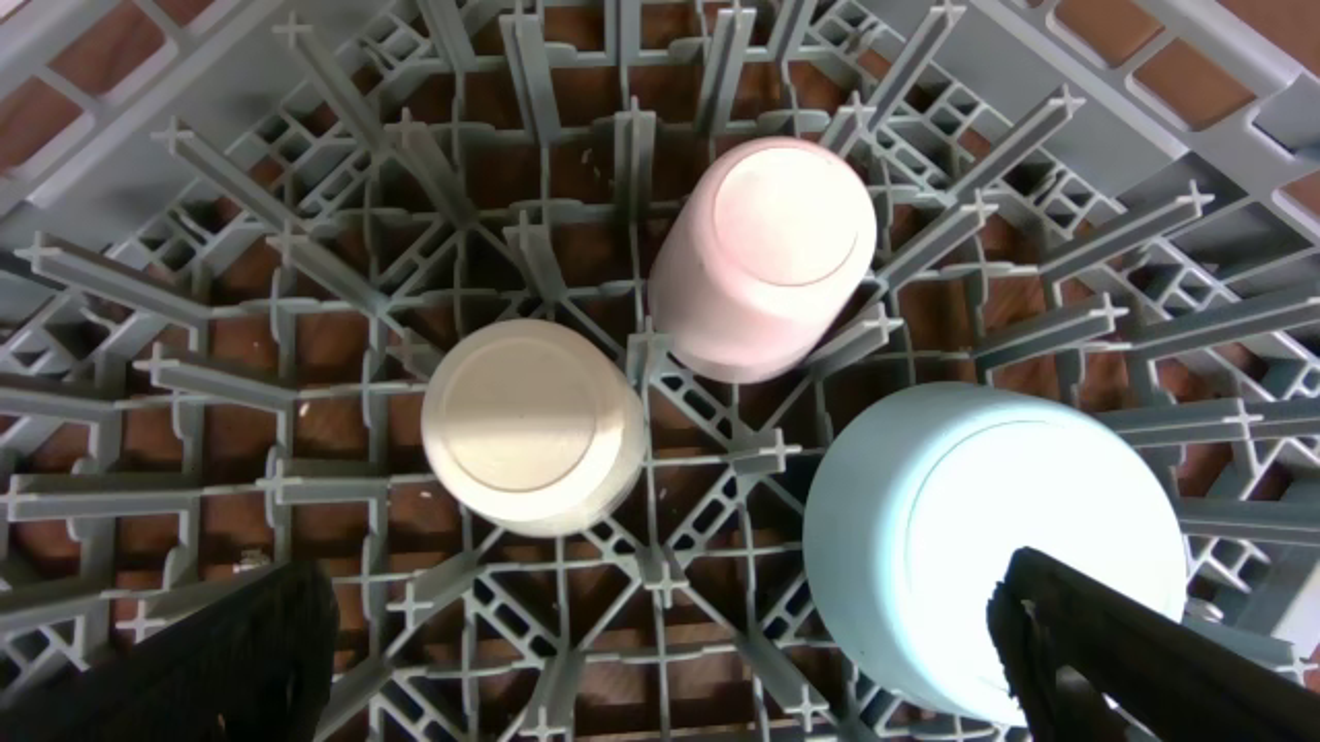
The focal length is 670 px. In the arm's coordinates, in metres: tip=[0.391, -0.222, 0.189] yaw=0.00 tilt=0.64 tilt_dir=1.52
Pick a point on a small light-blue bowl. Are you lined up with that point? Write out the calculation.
Small light-blue bowl: pixel (991, 547)
Going straight down, the gripper lands at: (638, 547)
Offset right in the picture ~ 0.103 m
Offset up in the picture ~ 0.005 m
Picture right, in the arm's axes = (cos(yaw), sin(yaw)) = (cos(0.00), sin(0.00)) = (1.000, 0.000)
Picture up, in the arm's axes = (-sin(yaw), cos(yaw)) = (0.000, 1.000)
Move = offset right * picture right + offset up * picture up = 0.103 * (1.000, 0.000) + 0.005 * (0.000, 1.000) = (0.103, 0.005) m
Target = tip + move = (0.391, -0.222) + (0.103, 0.005) = (0.494, -0.217) m
Length of the move = sqrt(0.103**2 + 0.005**2) = 0.103 m
Lined up (within 0.02 m)? 0.103 >= 0.02, so no
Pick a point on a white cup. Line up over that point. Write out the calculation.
White cup: pixel (524, 429)
Going straight down, the gripper lands at: (638, 547)
Offset right in the picture ~ -0.033 m
Offset up in the picture ~ 0.037 m
Picture right, in the arm's axes = (cos(yaw), sin(yaw)) = (cos(0.00), sin(0.00)) = (1.000, 0.000)
Picture up, in the arm's axes = (-sin(yaw), cos(yaw)) = (0.000, 1.000)
Move = offset right * picture right + offset up * picture up = -0.033 * (1.000, 0.000) + 0.037 * (0.000, 1.000) = (-0.033, 0.037) m
Target = tip + move = (0.391, -0.222) + (-0.033, 0.037) = (0.358, -0.185) m
Length of the move = sqrt((-0.033)**2 + 0.037**2) = 0.050 m
Already lined up (within 0.02 m)? 0.050 >= 0.02, so no
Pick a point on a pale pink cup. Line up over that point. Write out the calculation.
Pale pink cup: pixel (762, 260)
Going straight down, the gripper lands at: (638, 547)
Offset right in the picture ~ 0.035 m
Offset up in the picture ~ 0.089 m
Picture right, in the arm's axes = (cos(yaw), sin(yaw)) = (cos(0.00), sin(0.00)) = (1.000, 0.000)
Picture up, in the arm's axes = (-sin(yaw), cos(yaw)) = (0.000, 1.000)
Move = offset right * picture right + offset up * picture up = 0.035 * (1.000, 0.000) + 0.089 * (0.000, 1.000) = (0.035, 0.089) m
Target = tip + move = (0.391, -0.222) + (0.035, 0.089) = (0.426, -0.133) m
Length of the move = sqrt(0.035**2 + 0.089**2) = 0.096 m
Already lined up (within 0.02 m)? 0.096 >= 0.02, so no
